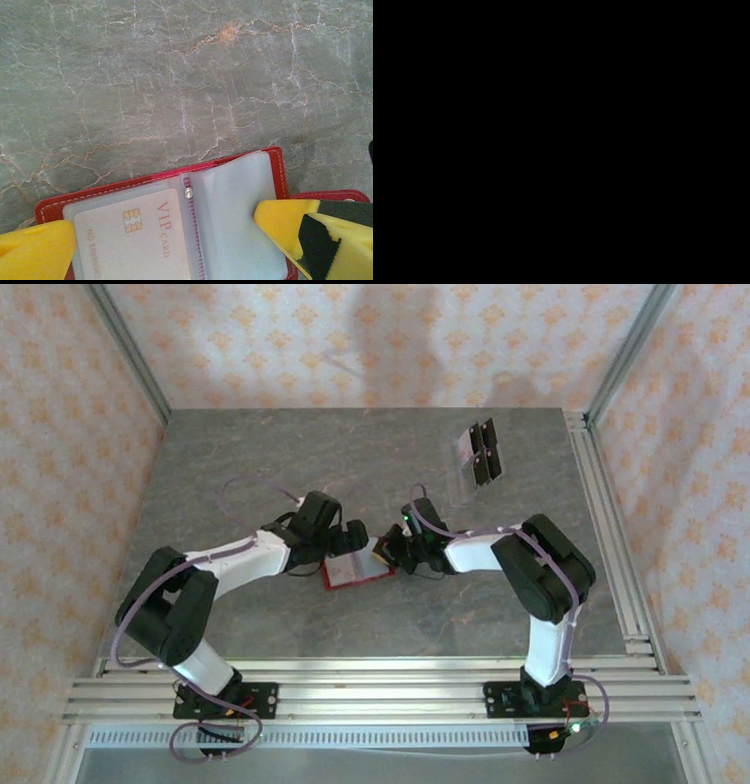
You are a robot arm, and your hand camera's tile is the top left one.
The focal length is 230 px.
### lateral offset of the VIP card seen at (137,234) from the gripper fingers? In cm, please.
2.8 cm left

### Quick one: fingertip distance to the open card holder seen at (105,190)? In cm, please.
5.4 cm

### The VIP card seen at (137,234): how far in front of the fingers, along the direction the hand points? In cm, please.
2.4 cm

